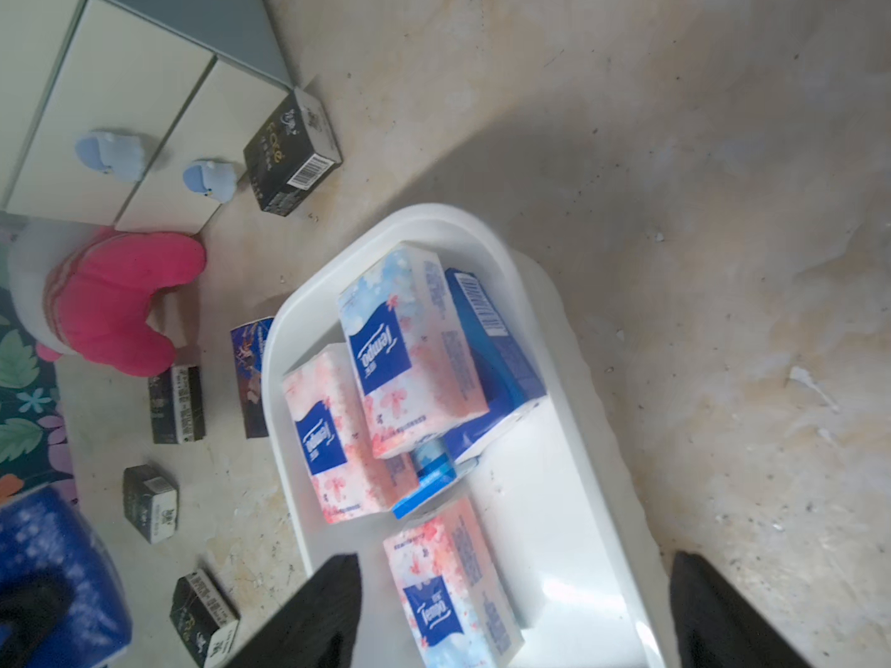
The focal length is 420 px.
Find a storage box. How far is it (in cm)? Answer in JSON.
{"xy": [293, 155], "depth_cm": 26.3}
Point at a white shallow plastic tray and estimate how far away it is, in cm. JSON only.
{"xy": [594, 667], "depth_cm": 20.7}
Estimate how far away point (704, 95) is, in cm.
17.3
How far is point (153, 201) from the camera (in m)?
0.312
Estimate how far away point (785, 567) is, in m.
0.167
